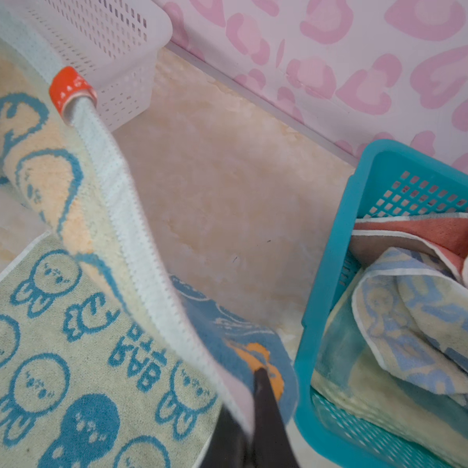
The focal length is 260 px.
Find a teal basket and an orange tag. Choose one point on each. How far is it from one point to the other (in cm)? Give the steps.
Teal basket: at (321, 303), depth ≈ 19.4 cm
Orange tag: at (71, 91), depth ≈ 11.5 cm
Offset across the image ≈ 16.9 cm
Depth offset = 19.4 - 11.5 = 7.9 cm
Straight-line distance = √(offset across the image² + depth offset²) = √(16.9² + 7.9²) = 18.7 cm
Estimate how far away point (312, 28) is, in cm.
32.2
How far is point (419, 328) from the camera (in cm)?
27.5
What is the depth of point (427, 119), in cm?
32.5
